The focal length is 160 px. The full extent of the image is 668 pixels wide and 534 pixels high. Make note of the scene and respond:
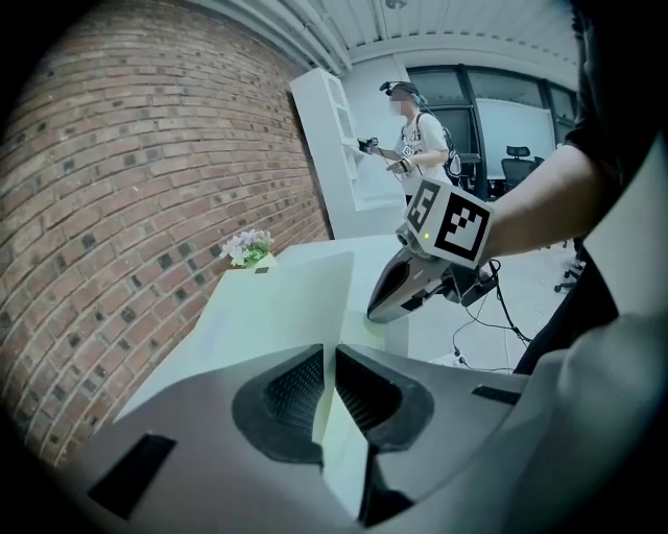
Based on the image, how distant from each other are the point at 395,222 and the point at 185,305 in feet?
4.233

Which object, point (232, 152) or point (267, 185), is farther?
point (267, 185)

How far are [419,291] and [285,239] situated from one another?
84.0 cm

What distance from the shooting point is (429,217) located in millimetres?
126

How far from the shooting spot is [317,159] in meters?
1.058

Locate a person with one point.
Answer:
[412, 137]

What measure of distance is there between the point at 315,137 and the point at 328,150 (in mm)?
146

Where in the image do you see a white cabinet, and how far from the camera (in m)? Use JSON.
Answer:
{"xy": [334, 147], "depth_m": 0.973}

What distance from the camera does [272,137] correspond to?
76.5cm

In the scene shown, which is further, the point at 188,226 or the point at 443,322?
the point at 443,322

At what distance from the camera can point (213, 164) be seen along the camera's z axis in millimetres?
481

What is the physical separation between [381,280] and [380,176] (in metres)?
1.928

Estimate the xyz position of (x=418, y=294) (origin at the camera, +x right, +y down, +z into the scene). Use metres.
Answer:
(0.099, 0.031, 0.163)

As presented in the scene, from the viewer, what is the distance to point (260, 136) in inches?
26.84

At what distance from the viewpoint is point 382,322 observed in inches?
8.60

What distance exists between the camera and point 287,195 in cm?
91.1

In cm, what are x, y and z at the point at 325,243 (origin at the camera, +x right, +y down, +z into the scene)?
(-2.5, -11.3, 74.5)

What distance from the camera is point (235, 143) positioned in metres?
0.555

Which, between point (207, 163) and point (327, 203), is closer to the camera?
point (207, 163)
